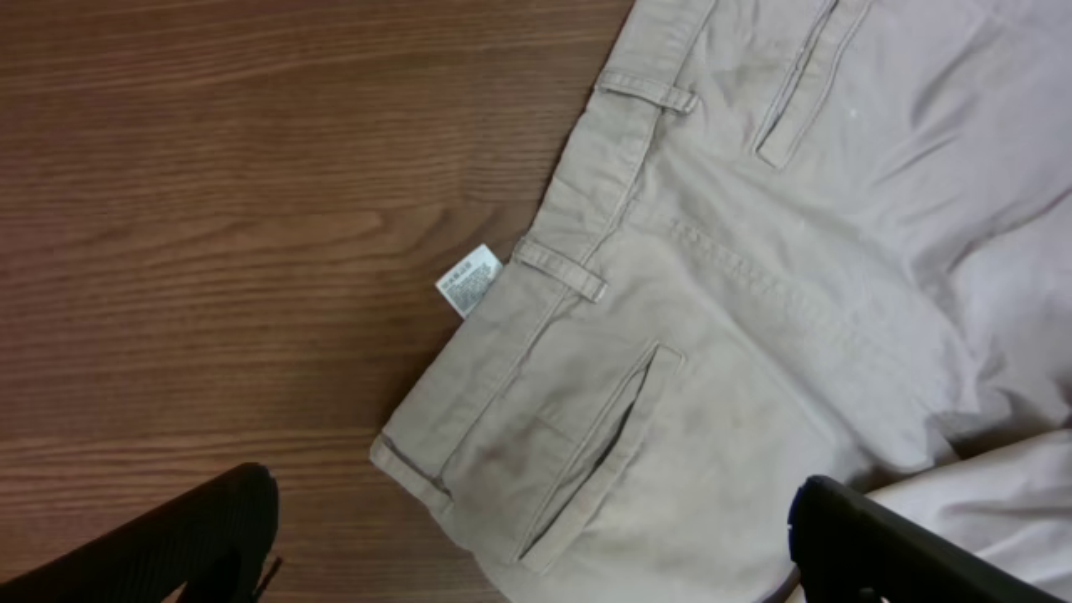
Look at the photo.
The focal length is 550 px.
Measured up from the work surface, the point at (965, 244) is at 0 millimeters.
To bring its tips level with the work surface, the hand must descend 217 millimeters.
